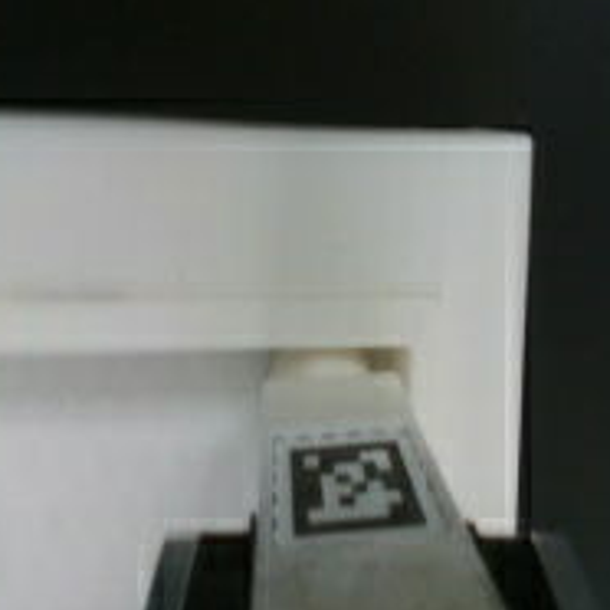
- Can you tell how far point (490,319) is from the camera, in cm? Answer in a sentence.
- That's 11.7 cm.
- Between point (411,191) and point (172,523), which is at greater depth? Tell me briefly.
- Looks like point (172,523).
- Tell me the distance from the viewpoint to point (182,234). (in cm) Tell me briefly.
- Looks like 11.4 cm.
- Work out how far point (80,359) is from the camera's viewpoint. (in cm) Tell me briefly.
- Close to 14.2 cm.
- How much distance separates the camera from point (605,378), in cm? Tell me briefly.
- Estimated at 15.0 cm.
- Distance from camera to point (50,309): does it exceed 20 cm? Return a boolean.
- false
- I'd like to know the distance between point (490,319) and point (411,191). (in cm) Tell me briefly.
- About 2.5 cm, straight-line.
